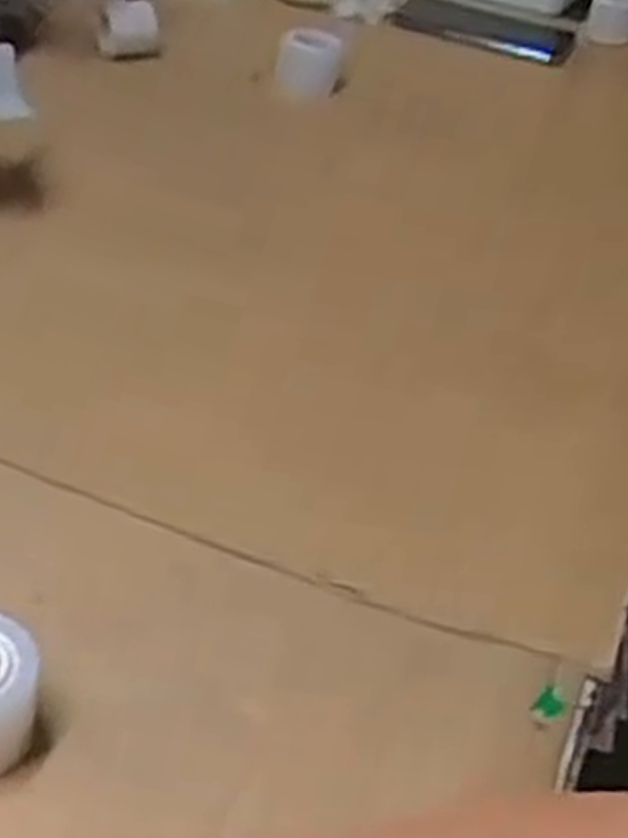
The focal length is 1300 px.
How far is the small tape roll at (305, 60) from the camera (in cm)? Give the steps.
Endpoints: (309, 28), (309, 101)
Actual size ≈ 5.9 cm
Size in the image = 101 − 28 = 73 px
Distance from the camera = focal length × actual size ÷ size in the image = 1300 × 5.9 ÷ 73 = 105.1 cm
